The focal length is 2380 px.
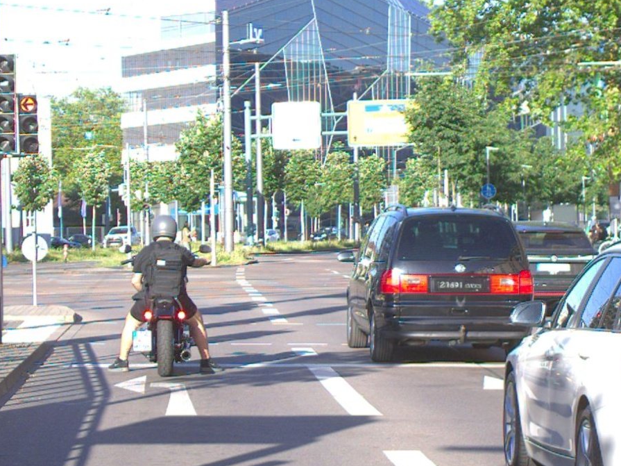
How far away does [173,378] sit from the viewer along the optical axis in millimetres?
23551

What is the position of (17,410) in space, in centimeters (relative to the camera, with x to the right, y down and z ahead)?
(-243, 146, 1960)

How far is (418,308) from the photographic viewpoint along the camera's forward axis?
25279mm

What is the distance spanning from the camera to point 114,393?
849 inches

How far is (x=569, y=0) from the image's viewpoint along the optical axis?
263 feet

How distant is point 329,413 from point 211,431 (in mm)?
1941

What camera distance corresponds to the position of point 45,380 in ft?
76.4

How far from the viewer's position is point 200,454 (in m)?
15.9

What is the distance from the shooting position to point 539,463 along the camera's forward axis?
46.0 feet

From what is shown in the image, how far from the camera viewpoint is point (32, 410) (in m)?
19.6

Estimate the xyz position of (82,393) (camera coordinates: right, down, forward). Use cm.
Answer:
(-207, 145, 2152)

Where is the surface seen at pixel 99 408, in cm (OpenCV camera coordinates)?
(-177, 145, 1988)

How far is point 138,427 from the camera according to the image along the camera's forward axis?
18.1m

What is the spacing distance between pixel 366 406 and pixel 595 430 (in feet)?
27.7

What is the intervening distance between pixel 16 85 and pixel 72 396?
6.28 meters
